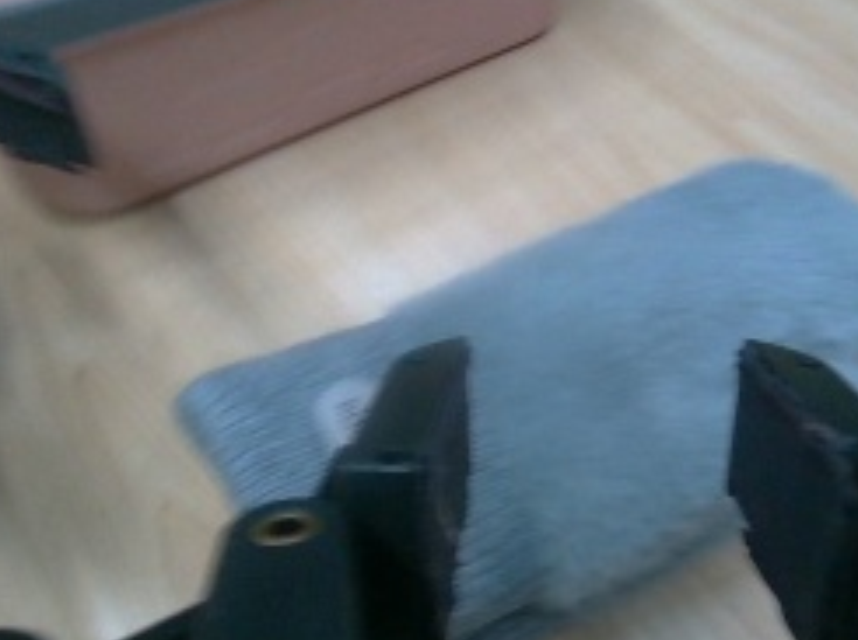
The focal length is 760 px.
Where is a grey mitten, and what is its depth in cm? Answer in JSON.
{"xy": [607, 316], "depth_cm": 19.8}
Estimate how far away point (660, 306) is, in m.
0.203
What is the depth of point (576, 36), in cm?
36.6
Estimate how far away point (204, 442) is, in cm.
17.5
